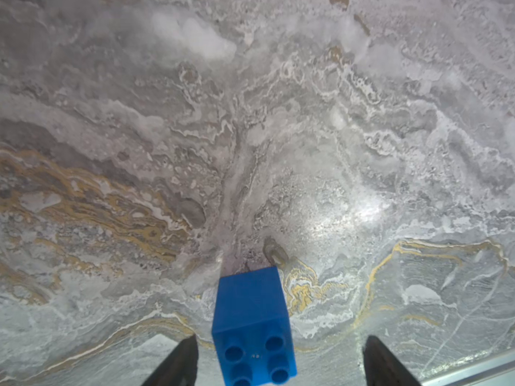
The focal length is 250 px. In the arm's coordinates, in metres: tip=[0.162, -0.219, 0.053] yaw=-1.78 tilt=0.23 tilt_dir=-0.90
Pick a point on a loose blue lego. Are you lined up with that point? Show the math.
Loose blue lego: pixel (251, 327)
Where the gripper would land: (277, 342)
Error right in the image: about -0.010 m
Error up in the image: about 0.005 m
Image right, in the arm's axes = (cos(yaw), sin(yaw)) = (cos(-1.78), sin(-1.78)) = (-0.208, -0.978)
Image up, in the arm's axes = (-sin(yaw), cos(yaw)) = (0.978, -0.208)
Move = error right * image right + error up * image up = -0.010 * (-0.208, -0.978) + 0.005 * (0.978, -0.208) = (0.007, 0.009) m
Target = tip + move = (0.162, -0.219) + (0.007, 0.009) = (0.169, -0.210) m
Distance to move = sqrt(0.007^2 + 0.009^2) = 0.011 m
Lined up (within 0.02 m)? 0.011 < 0.02, so yes
